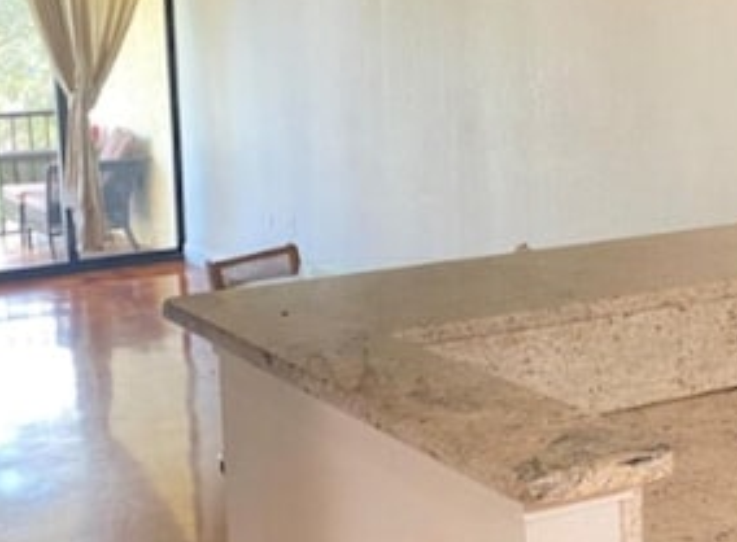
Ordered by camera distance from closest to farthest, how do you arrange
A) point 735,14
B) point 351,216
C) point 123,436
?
point 735,14
point 123,436
point 351,216

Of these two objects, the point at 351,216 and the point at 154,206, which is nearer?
the point at 351,216

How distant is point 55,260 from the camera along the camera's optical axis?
26.8 ft

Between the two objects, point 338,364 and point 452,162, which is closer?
point 338,364

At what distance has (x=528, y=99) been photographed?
4.82 metres

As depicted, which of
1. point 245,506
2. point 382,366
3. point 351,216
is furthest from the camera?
point 351,216

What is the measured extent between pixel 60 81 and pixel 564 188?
4215mm

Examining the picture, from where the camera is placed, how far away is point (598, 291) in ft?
6.82

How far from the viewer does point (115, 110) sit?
8.54 meters

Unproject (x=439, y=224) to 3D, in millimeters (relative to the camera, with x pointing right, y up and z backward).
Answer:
(314, 210, -5515)

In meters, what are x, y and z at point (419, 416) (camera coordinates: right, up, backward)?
(0.06, -0.17, -1.42)

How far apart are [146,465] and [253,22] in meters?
3.44

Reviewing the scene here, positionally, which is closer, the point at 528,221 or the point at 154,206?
the point at 528,221

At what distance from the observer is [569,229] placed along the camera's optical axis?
15.4 feet

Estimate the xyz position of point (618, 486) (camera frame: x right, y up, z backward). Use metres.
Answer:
(0.25, -0.21, -1.26)

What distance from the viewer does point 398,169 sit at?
5.80 metres

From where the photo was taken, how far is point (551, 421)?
1.36 metres

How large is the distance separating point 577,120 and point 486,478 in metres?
3.48

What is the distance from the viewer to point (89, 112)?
7.85 m

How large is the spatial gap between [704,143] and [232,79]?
13.1 ft

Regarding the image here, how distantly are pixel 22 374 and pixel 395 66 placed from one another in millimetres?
2257

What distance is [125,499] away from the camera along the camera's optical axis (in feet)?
13.4

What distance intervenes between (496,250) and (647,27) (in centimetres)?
123
